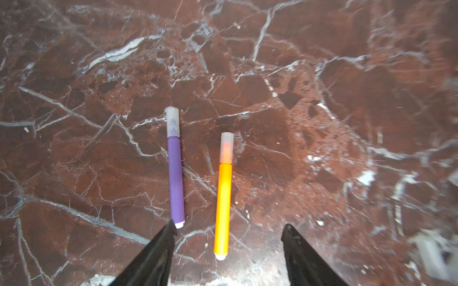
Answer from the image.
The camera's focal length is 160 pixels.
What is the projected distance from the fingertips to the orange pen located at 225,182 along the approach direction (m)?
About 0.084 m
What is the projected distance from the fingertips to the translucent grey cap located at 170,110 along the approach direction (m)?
About 0.136 m
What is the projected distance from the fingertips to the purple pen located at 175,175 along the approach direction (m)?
About 0.091 m
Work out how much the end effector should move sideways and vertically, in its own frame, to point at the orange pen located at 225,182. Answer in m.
Left: 0.004 m, down: 0.035 m
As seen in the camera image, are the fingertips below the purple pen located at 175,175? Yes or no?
Yes
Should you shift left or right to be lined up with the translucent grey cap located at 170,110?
Left
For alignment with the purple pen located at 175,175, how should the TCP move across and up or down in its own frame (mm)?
Left: 62 mm, down: 31 mm
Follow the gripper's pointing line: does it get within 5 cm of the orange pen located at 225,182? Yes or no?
Yes
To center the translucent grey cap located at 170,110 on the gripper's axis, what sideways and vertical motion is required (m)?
Left: 0.073 m, up: 0.029 m
